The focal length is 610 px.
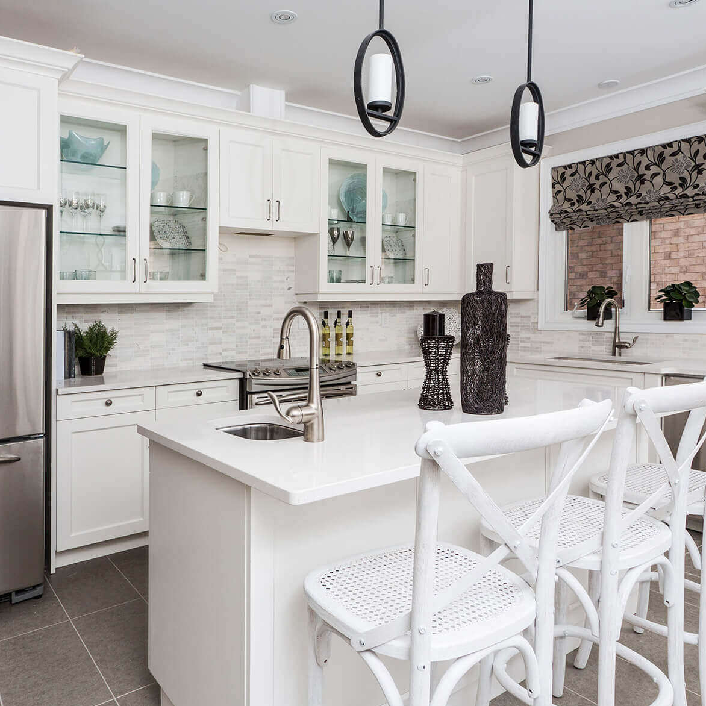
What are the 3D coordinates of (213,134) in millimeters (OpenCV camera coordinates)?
(-803, -1257, 3489)

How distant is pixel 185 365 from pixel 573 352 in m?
2.70

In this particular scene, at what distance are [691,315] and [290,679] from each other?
3365mm

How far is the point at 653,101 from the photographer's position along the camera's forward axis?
3827 millimetres

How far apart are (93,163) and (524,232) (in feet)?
9.61

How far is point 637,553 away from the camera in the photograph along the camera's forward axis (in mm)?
1563

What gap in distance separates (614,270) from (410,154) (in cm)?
165

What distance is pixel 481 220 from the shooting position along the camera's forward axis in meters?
4.62

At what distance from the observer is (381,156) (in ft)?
13.9

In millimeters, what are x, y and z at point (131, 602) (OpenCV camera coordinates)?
(-945, 1065, 2589)

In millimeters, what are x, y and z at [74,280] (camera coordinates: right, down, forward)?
(-1420, -370, 3089)

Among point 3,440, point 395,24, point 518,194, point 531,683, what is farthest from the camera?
point 518,194

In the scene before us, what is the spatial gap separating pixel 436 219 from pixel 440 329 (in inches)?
107

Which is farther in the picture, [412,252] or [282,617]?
[412,252]

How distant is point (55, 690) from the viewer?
2.00 metres

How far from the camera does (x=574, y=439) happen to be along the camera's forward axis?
122 centimetres

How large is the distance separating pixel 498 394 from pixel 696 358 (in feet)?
7.67

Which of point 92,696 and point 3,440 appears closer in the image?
point 92,696

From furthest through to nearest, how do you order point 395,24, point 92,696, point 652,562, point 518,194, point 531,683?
point 518,194, point 395,24, point 92,696, point 652,562, point 531,683

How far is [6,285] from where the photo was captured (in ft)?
8.04

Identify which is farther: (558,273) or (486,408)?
(558,273)

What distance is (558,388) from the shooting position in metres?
2.60

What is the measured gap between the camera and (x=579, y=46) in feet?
10.8
